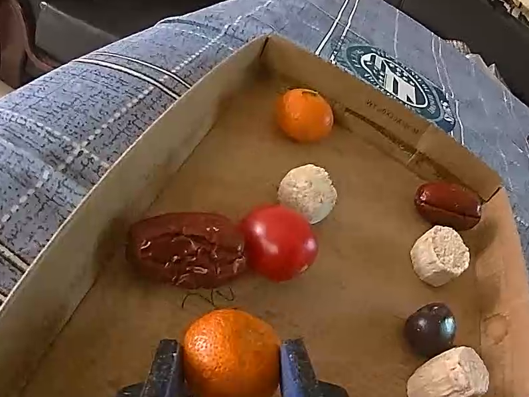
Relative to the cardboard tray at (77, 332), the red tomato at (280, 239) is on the right in the image.
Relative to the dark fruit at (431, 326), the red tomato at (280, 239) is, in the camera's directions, 7.0 cm to the left, 3.8 cm up and 1.0 cm back.
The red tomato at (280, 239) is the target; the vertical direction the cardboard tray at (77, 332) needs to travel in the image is up.
